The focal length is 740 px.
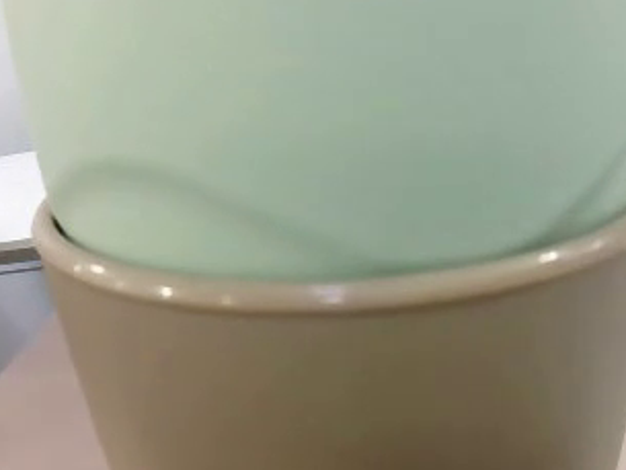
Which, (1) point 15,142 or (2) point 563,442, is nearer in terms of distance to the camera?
(2) point 563,442

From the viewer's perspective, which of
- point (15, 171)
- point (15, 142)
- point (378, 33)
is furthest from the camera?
point (15, 142)

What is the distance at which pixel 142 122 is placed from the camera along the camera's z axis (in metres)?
0.07

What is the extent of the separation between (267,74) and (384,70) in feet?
0.03

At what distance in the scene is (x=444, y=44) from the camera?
63mm

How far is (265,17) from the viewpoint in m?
0.06

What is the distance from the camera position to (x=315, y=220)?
68 millimetres

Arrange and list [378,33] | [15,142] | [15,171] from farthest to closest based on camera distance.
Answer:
[15,142] > [15,171] > [378,33]

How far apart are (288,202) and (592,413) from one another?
0.146 feet

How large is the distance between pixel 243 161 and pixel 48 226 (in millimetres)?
30

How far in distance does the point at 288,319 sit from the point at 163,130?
2.1 cm

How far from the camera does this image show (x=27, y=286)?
2206 mm

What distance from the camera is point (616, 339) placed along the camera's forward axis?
0.08 metres

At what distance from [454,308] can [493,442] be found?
1.8cm

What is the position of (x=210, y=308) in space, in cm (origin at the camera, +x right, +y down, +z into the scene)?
(-1.0, 0.7, 6.9)

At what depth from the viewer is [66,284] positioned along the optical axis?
0.08 m

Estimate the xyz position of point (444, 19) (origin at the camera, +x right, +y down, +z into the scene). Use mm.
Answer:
(11, -19, 62)

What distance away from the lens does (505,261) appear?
0.229ft

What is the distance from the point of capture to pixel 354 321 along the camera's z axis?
0.07 m

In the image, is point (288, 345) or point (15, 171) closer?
point (288, 345)

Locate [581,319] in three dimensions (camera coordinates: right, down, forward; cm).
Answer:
(2.8, 0.9, 7.3)

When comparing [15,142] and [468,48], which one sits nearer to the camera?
[468,48]
